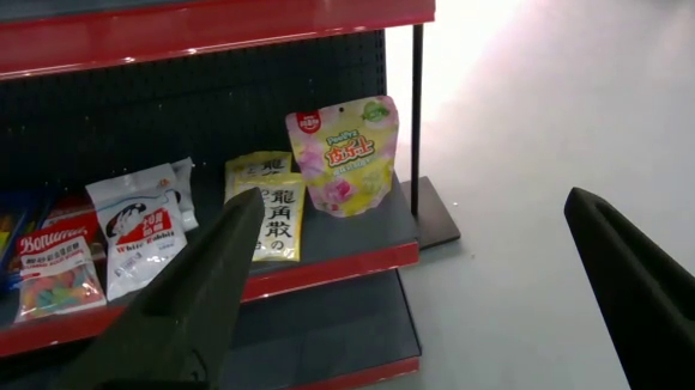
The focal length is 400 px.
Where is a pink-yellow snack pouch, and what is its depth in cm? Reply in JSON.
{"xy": [344, 133], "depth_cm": 61.5}
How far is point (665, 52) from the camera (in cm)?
200.8
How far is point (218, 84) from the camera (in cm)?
71.1
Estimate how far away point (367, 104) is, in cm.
61.3
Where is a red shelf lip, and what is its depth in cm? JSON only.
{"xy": [102, 40], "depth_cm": 32.0}
